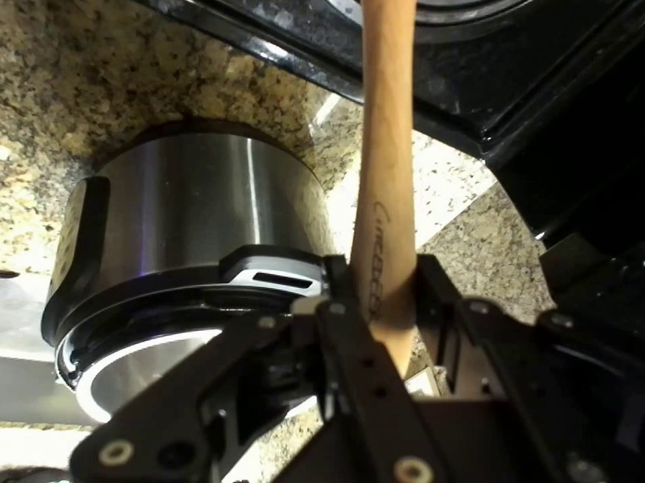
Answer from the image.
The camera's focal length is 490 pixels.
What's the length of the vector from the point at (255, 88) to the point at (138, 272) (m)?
0.195

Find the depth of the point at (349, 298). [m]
0.136

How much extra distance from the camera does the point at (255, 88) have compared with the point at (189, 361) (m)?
0.317

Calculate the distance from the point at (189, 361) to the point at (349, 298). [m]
0.049

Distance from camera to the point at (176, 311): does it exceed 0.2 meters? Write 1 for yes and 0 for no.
1

